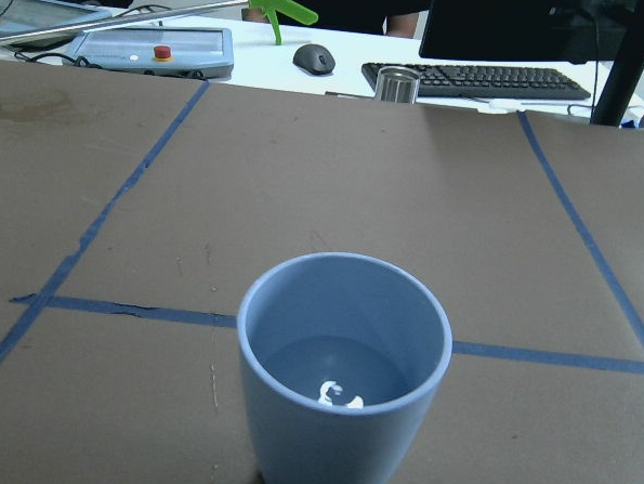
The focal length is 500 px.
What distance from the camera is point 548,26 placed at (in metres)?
0.69

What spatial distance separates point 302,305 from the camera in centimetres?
22.2

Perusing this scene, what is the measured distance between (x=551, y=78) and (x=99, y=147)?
92.3 cm

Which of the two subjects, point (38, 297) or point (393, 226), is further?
point (393, 226)

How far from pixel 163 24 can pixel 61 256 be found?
87.5 centimetres

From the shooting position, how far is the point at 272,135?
533 mm

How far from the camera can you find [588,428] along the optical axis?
0.28m

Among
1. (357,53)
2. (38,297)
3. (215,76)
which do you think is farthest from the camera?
(357,53)

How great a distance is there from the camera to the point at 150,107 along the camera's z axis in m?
0.56

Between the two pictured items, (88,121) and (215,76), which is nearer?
(88,121)

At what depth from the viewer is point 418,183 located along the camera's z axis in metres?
0.48

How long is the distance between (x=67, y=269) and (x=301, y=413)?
0.25 meters

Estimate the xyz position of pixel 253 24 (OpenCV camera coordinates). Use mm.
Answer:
(-167, -532, 1219)

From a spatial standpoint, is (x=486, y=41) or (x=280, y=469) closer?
(x=280, y=469)

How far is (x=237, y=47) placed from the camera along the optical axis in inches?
42.58

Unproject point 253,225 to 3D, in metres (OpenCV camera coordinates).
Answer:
(-0.055, -0.013, 0.403)

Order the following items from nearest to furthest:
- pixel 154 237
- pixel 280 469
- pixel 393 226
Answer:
pixel 280 469 < pixel 154 237 < pixel 393 226

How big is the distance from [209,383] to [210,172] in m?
0.24

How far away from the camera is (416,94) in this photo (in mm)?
670

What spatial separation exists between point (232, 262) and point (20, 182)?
210mm

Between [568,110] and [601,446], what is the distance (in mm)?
810

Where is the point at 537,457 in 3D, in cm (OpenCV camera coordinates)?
(11.2, 11.2, 26.1)

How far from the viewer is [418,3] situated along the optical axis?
1.40 m
